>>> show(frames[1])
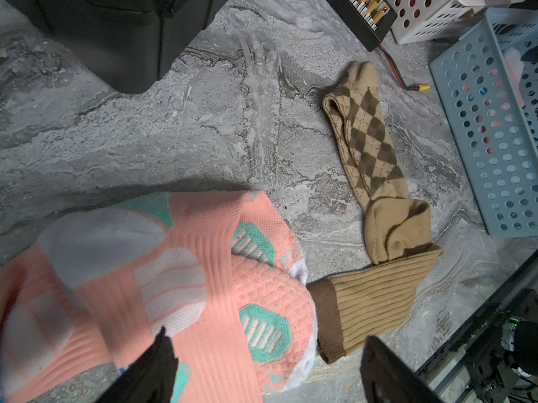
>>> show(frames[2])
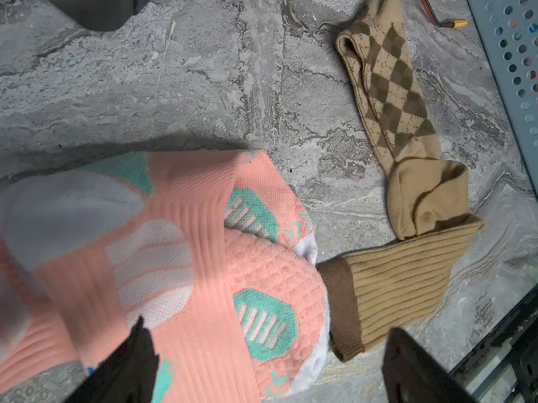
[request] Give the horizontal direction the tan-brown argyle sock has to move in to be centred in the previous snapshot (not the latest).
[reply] left
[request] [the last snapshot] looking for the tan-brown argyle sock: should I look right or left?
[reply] right
